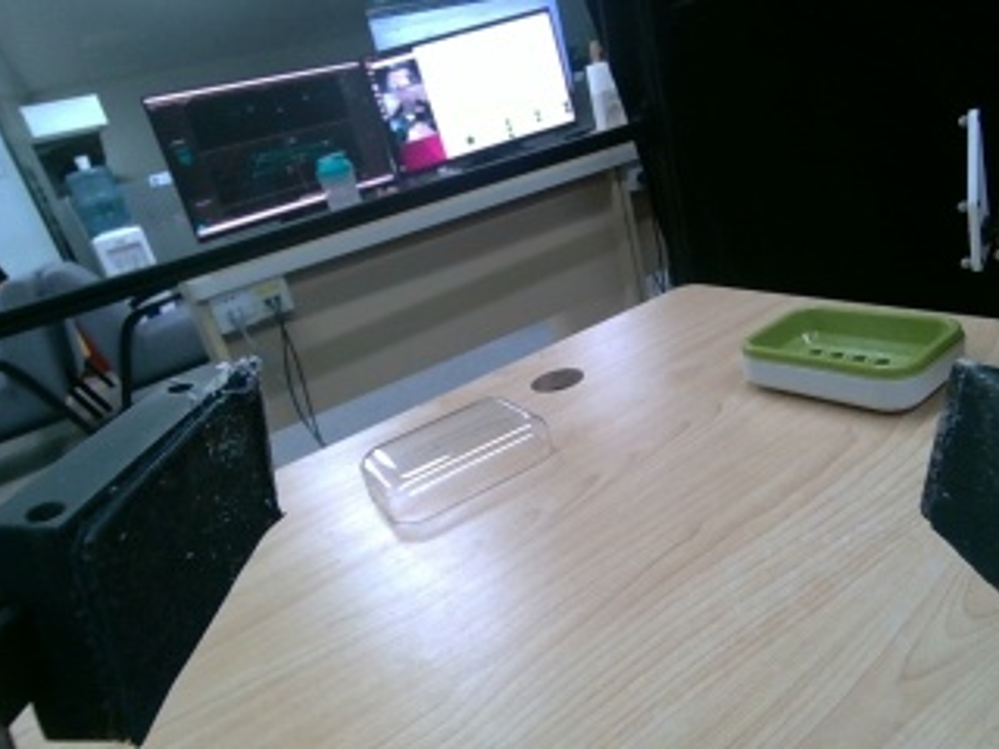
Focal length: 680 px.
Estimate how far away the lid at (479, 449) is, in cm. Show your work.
Physical span ≈ 14.2 cm
Endpoints: (378, 504), (538, 418)
Span in the image = √((538 - 378)² + (504 - 418)²) = 182 px
Depth = focal length × physical span / span in the image = 680 × 14.2 / 182 = 53.1 cm
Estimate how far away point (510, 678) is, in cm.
31.6
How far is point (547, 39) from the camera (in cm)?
154.3
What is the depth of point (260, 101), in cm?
125.3
